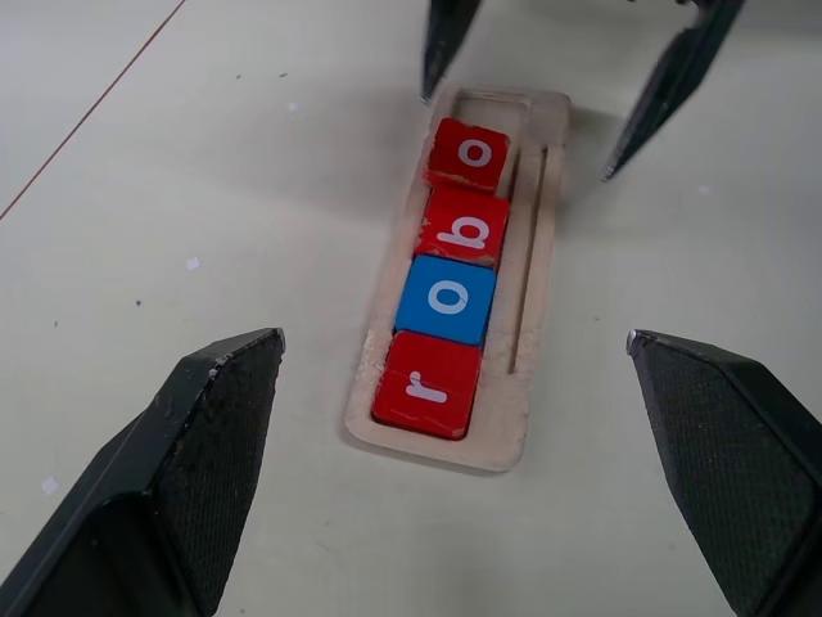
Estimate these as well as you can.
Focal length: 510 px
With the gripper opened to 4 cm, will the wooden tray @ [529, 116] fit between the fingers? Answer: nope
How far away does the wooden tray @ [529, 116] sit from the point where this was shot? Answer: 223 mm
